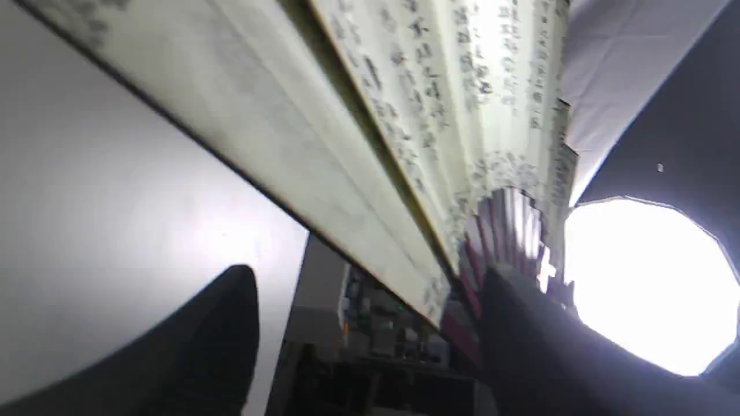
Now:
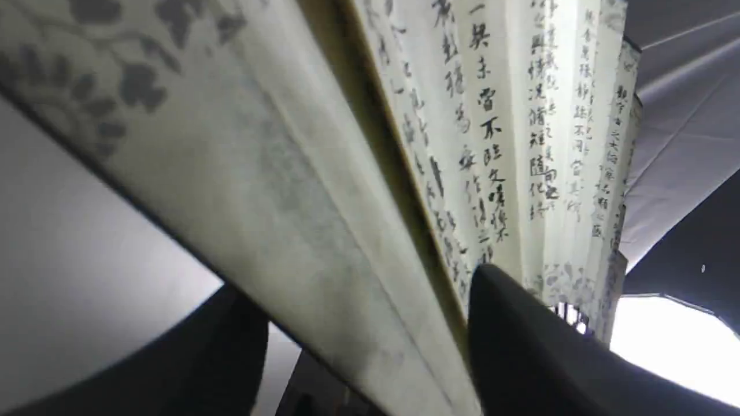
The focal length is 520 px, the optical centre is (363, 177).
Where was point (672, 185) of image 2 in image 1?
[618, 89]
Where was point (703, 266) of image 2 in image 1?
[660, 165]
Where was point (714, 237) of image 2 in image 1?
[666, 136]
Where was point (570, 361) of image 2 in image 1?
on the gripper
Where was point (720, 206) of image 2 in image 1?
[667, 105]
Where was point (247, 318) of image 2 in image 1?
on the gripper
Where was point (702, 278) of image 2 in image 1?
[659, 177]
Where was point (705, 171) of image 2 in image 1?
[647, 71]
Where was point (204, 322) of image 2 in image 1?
on the gripper
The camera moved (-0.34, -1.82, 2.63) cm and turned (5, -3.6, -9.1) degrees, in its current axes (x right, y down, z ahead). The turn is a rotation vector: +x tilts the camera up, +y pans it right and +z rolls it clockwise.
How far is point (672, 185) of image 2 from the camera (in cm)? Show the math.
In image 1: (618, 89)
Lens distortion: small
With the camera's turn undone = (618, 89) rotated by (-5, 3.6, 9.1) degrees = (665, 178)
Shift in x = 665 − 672 = -7 px, too small to triangulate
Depth ≈ 165.3 cm
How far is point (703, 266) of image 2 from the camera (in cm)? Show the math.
In image 1: (660, 165)
Lens distortion: small
With the camera's turn undone = (660, 165) rotated by (-5, 3.6, 9.1) degrees = (701, 263)
Shift in y = 263 − 266 = -3 px, too small to triangulate
Depth ≈ 340.5 cm
